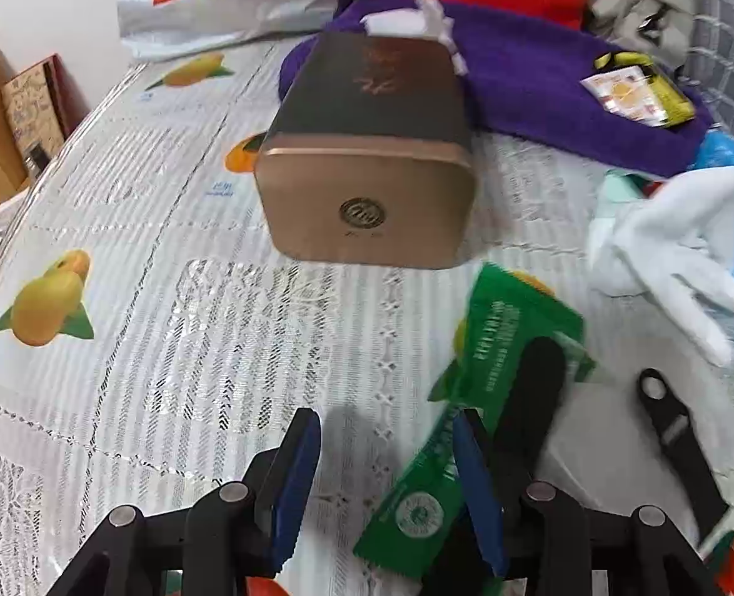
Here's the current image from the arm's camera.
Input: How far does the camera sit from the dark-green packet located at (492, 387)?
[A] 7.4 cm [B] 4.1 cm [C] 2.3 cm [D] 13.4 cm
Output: D
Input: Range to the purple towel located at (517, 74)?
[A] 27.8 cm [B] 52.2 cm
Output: A
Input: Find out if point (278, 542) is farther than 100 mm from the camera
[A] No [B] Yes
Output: A
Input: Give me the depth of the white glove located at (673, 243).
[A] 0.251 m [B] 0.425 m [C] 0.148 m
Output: C
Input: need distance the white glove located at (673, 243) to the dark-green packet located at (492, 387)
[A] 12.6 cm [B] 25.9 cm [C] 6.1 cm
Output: A
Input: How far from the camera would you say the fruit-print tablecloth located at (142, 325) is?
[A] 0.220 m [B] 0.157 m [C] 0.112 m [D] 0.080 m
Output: B
